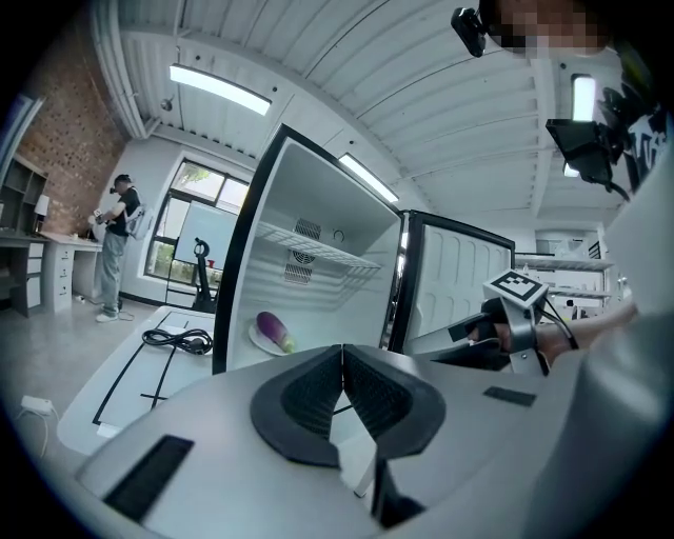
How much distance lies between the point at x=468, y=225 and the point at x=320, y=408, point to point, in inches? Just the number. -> 22.8
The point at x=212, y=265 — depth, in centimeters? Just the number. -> 204.4
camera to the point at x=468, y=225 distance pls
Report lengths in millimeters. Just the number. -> 412
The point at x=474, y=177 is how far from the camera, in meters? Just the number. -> 1.766
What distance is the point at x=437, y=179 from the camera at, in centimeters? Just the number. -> 212.3
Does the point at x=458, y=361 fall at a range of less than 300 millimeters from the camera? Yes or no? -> yes
